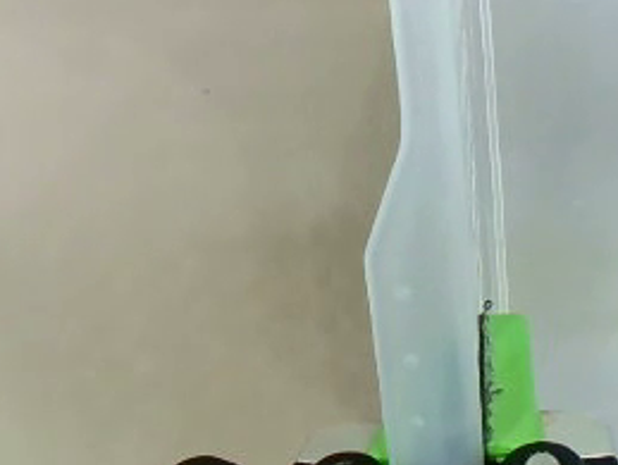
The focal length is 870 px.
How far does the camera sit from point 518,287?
0.609 feet

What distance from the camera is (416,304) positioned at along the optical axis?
11.2 cm

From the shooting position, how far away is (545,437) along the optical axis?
0.116 meters

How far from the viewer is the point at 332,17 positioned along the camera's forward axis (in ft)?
0.597

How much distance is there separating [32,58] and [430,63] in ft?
0.414

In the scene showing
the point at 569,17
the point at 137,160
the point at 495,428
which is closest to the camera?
the point at 495,428

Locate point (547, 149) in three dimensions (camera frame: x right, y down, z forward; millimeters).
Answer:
(49, -17, 172)

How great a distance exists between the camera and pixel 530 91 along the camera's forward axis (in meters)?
0.168

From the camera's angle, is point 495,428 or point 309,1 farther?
point 309,1

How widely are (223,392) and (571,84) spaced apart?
4.74 inches

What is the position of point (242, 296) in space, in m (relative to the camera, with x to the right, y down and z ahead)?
(-0.017, 0.016, 0.213)

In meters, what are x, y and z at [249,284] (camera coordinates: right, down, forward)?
(-0.015, 0.013, 0.212)

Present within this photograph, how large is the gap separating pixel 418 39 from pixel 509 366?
0.172 ft

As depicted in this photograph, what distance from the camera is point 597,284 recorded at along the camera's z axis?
183 mm

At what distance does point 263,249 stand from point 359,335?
0.032 m

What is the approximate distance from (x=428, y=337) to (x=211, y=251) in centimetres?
10.5

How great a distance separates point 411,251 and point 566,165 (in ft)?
0.249

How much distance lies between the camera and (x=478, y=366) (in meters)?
0.124

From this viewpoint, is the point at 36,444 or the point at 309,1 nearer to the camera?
the point at 309,1

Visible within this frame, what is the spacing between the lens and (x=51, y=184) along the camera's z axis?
0.211 metres

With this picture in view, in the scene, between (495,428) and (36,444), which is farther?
(36,444)

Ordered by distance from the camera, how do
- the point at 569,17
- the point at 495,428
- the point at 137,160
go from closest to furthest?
the point at 495,428 < the point at 569,17 < the point at 137,160

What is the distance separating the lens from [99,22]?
192 millimetres
